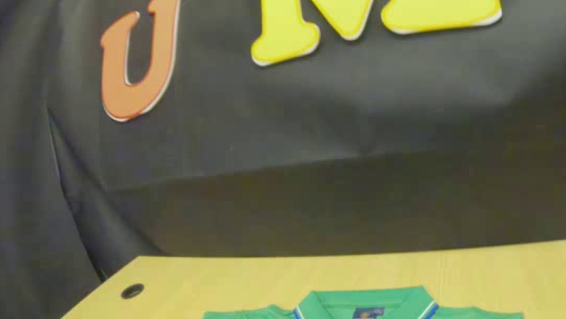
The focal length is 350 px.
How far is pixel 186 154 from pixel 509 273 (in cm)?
55.7

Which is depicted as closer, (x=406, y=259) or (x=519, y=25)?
(x=519, y=25)

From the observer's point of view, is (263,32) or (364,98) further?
(263,32)

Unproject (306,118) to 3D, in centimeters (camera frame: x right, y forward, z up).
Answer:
(3.1, 47.2, 6.5)

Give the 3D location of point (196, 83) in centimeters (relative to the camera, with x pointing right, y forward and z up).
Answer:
(-16.0, 56.7, 15.1)

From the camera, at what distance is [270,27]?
1.603ft

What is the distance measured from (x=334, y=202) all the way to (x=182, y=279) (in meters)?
0.34

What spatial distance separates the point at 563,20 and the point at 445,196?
1.042ft

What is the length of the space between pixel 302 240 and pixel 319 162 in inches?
6.23

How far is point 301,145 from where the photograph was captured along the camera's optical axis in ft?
1.59

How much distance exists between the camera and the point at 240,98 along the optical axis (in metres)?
0.53

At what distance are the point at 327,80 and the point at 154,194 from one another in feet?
1.40

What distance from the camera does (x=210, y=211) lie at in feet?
1.96

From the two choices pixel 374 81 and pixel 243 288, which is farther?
pixel 243 288

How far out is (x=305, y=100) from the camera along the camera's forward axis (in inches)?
18.51

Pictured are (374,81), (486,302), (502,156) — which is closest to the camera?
(486,302)

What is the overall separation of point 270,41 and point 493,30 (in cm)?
31.2

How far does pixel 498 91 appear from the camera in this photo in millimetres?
335

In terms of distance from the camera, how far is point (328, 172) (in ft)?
1.55

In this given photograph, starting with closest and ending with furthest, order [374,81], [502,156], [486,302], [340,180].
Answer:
[486,302] → [502,156] → [374,81] → [340,180]

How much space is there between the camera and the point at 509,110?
13.09 inches

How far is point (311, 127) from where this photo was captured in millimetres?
471

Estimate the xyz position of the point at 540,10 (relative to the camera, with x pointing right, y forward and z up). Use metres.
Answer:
(0.278, 0.286, 0.233)
